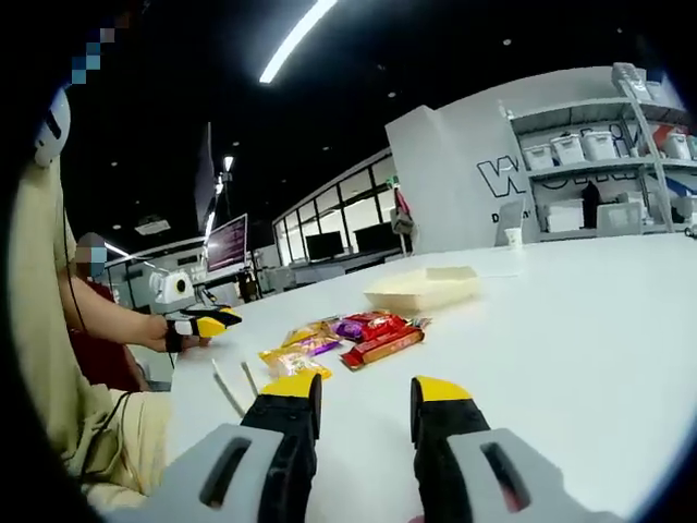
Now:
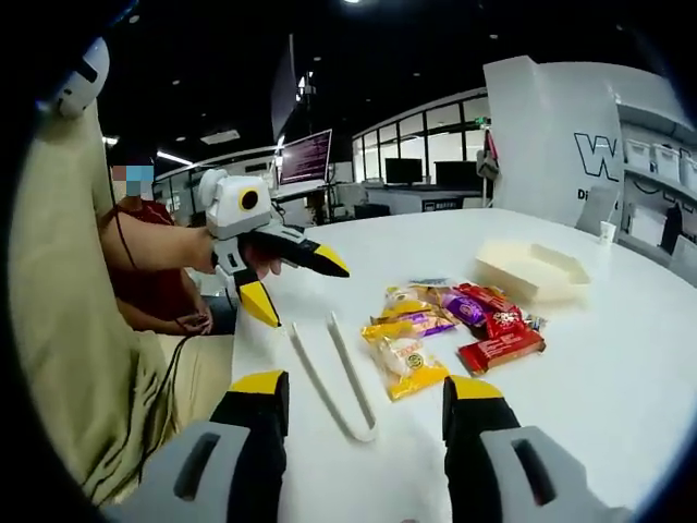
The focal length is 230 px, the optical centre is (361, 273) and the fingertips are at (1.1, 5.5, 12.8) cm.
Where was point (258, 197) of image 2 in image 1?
[185, 284]
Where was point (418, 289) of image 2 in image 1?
[313, 325]
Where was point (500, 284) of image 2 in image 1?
[388, 306]
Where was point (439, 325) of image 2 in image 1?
[325, 343]
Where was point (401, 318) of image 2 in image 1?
[293, 344]
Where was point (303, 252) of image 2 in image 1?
[213, 312]
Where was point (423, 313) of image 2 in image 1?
[310, 337]
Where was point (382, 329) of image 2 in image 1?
[276, 352]
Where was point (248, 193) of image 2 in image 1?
[179, 281]
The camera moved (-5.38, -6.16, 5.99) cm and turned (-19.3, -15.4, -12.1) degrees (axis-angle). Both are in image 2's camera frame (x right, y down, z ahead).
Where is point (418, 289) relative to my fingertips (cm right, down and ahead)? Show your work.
Match in image 1: (313, 325)
Lens distortion: small
Corrected for the turn = (313, 325) rotated by (19.3, 15.4, 12.1) degrees = (375, 242)
Shift in y = 242 − 289 = -47 px
Pixels from centre = 242 − 273 = -31 px
Depth = (focal length × move down − pixels from centre × move ahead) / shift = (230 × (-6.16) − (-31) × 5.99) / (-47) = (-1416.8 − (-185.69)) / (-47) = -1231.11 / (-47) = 26.2 cm
Right of the camera ≈ 6.7 cm
Down from the camera ≈ 1.9 cm
From the fingertips = (right, down, depth) − fingertips = (6.7, 1.9, 26.2) − (1.1, 5.5, 12.8) = (5.6, -3.6, 13.4) cm
Is that point where the fingertips would close? no
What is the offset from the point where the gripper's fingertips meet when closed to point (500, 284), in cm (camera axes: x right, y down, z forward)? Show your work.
Match in image 1: (388, 306)
Lens distortion: too large to triangulate
Depth by eye ≈ 27.5 cm
Right of the camera ≈ 19.1 cm
Down from the camera ≈ 1.6 cm
From the fingertips = (right, down, depth) − fingertips = (19.1, 1.6, 27.5) − (1.1, 5.5, 12.8) = (18.0, -3.9, 14.7) cm
Is that point where the fingertips would close? no
